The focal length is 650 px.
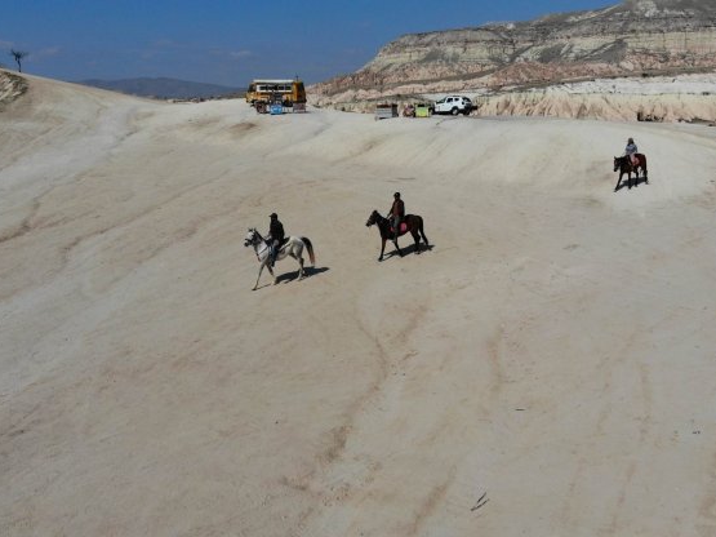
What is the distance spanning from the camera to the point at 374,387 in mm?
11575

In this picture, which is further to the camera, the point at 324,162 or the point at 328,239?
the point at 324,162

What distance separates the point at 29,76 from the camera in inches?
2688

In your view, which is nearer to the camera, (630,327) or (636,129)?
(630,327)

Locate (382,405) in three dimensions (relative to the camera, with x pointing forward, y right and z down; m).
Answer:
(10.93, 0.42, 2.32)

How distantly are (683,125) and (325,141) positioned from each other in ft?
70.2

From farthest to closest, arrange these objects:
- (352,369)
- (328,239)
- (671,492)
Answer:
(328,239) > (352,369) > (671,492)

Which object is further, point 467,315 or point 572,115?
point 572,115

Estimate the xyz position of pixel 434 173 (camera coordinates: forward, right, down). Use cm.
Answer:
(3139, 370, -461)

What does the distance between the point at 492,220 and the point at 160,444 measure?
15.1 m

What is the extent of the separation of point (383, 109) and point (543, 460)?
42631 mm

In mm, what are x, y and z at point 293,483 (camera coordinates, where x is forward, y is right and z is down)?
(9083, -903, 3012)

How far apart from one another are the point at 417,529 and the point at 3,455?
7.08 meters

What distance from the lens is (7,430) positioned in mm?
11504

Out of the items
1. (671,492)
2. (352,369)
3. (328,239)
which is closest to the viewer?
(671,492)

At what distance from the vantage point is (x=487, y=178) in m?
29.1

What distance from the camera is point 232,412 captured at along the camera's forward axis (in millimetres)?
11209

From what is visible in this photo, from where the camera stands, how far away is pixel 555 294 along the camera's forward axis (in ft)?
48.7

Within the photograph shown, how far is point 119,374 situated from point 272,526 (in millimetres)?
6317

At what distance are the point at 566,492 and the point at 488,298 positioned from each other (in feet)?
23.5

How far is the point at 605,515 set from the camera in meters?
7.72

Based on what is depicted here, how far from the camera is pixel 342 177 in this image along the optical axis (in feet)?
104

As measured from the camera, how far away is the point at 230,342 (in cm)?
1429
